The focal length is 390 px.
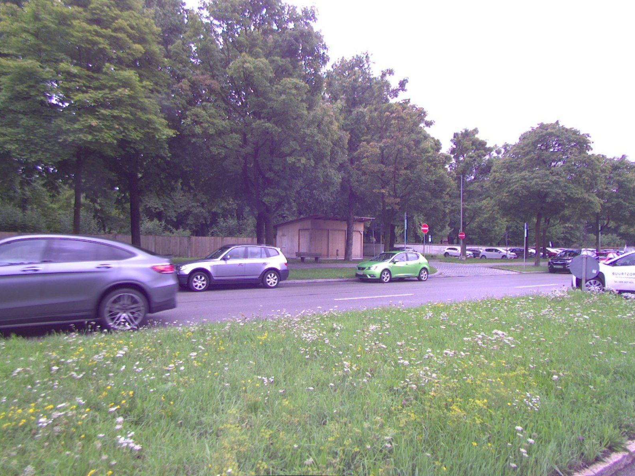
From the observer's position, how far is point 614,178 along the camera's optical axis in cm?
3454

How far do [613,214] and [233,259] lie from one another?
128ft

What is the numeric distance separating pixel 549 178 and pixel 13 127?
107 ft

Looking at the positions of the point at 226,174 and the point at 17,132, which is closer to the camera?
the point at 17,132

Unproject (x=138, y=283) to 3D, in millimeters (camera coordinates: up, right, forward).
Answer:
(-741, -3030, 6478)

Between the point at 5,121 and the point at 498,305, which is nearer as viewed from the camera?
the point at 498,305

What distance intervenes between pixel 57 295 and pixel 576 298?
34.4ft

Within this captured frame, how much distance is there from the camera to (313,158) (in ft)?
57.0

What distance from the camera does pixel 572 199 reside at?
107 feet

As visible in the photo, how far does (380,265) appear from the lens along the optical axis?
59.4 feet

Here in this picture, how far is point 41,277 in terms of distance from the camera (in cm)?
570

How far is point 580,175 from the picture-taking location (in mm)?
28450

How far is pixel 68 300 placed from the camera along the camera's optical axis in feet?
19.2

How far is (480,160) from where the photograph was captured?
42808 mm

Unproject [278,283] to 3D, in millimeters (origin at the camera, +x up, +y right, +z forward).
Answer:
(-1698, -1523, 15196)

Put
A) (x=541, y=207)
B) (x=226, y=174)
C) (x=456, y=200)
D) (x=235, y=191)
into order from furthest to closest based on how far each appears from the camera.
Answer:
(x=456, y=200) > (x=541, y=207) > (x=235, y=191) > (x=226, y=174)

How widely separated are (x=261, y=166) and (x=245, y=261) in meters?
8.03

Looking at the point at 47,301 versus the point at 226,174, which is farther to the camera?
the point at 226,174

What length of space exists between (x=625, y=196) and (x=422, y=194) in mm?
24060

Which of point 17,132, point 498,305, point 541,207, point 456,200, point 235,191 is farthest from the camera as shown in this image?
point 456,200

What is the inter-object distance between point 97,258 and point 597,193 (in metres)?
39.5

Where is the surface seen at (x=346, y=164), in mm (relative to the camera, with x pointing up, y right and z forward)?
(4876, 1973, 27038)

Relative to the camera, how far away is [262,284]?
1497 centimetres
